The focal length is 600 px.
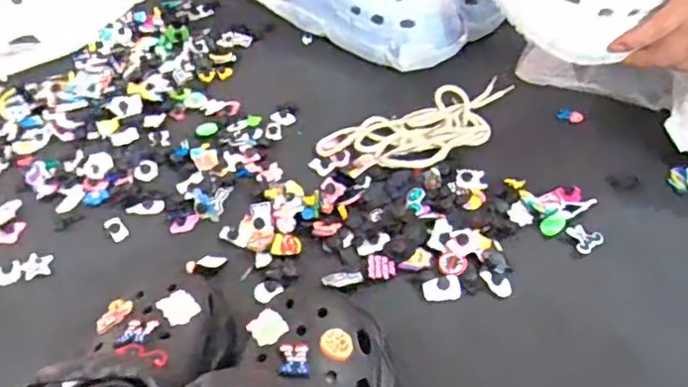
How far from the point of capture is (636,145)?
0.593m

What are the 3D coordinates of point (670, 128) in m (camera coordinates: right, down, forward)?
(0.310, -0.062, 0.553)

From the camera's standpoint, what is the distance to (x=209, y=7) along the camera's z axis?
0.930 meters

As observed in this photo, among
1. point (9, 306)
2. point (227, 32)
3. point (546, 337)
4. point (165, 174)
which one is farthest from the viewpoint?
point (227, 32)

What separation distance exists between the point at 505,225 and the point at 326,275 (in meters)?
0.174

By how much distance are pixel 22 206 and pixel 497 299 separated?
0.482 meters

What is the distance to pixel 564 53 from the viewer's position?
562 mm

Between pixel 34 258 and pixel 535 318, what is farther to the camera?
pixel 34 258

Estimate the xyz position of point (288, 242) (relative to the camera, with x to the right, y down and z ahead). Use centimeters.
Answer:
(-5.0, 4.5, 56.3)

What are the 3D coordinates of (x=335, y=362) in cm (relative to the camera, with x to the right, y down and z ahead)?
(-0.5, 11.1, 39.7)

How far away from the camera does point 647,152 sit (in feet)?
1.917

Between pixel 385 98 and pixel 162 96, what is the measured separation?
276 mm

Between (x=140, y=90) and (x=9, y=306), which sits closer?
(x=9, y=306)

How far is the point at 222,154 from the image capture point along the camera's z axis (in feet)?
2.172

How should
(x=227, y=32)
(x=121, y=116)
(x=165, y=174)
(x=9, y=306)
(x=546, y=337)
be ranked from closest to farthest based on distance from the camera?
1. (x=546, y=337)
2. (x=9, y=306)
3. (x=165, y=174)
4. (x=121, y=116)
5. (x=227, y=32)

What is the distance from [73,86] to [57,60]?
0.100 metres

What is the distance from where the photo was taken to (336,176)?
0.610 metres

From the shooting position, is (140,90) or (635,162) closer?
(635,162)

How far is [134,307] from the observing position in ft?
1.453

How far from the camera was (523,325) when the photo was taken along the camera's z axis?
0.495 meters

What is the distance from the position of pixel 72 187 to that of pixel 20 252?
0.287 ft

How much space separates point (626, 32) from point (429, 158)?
225 mm

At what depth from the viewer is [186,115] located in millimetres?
736
